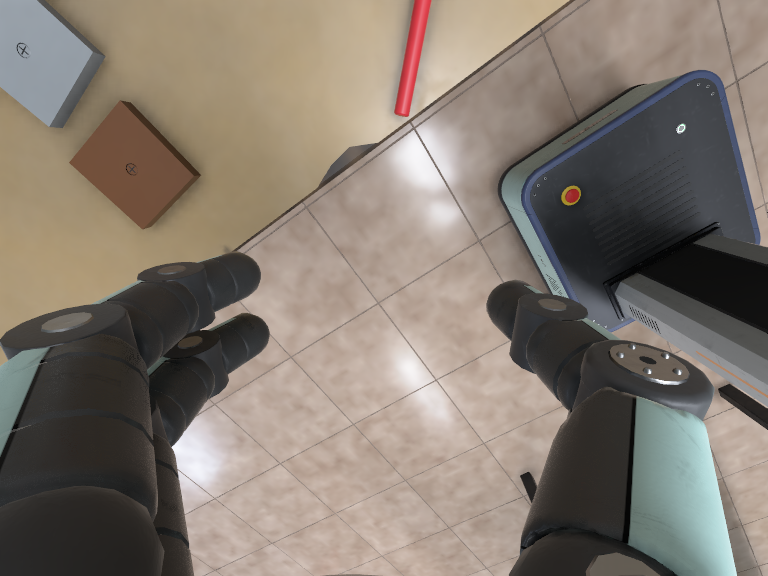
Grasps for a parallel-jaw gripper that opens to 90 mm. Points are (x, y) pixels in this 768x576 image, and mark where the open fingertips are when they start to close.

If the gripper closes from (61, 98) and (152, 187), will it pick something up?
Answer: No

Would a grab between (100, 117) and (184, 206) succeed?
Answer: Yes

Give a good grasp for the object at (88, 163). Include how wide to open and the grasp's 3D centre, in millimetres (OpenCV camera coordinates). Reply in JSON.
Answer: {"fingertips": [[109, 202], [172, 132]], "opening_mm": 90, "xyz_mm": [-210, -103, 283]}

